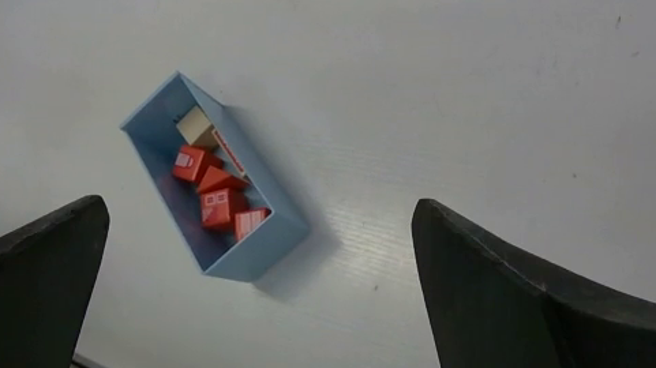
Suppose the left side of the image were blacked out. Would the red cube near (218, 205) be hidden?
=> yes
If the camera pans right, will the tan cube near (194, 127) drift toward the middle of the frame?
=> no
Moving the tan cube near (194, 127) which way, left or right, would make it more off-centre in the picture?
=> left
